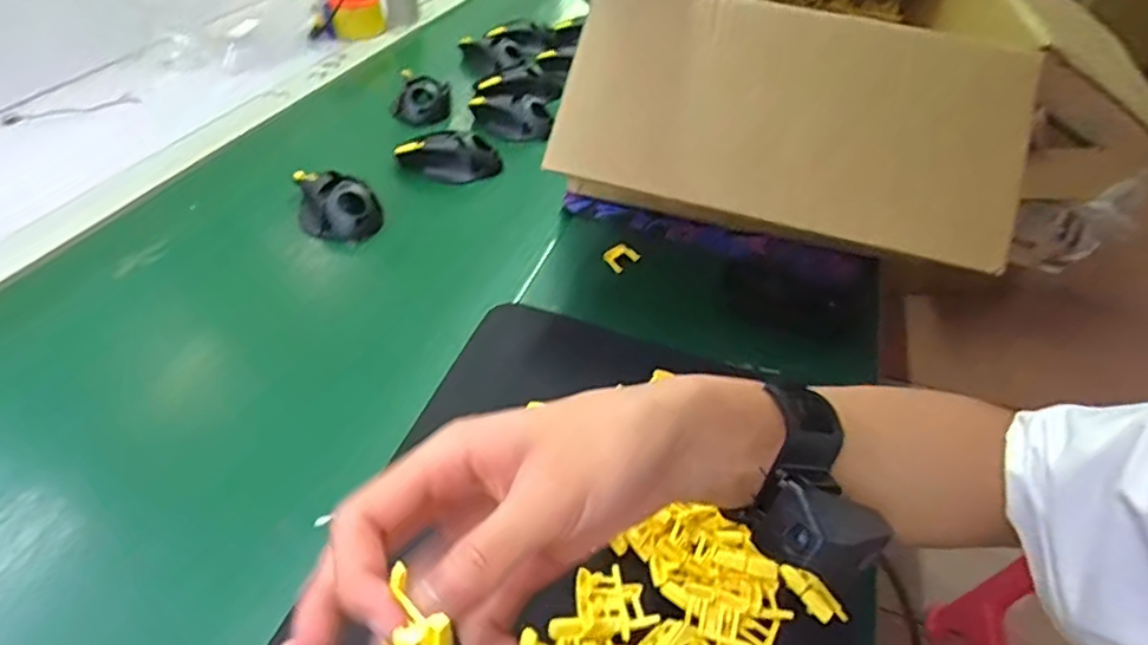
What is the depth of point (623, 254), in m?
0.615
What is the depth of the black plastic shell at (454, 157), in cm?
73.0
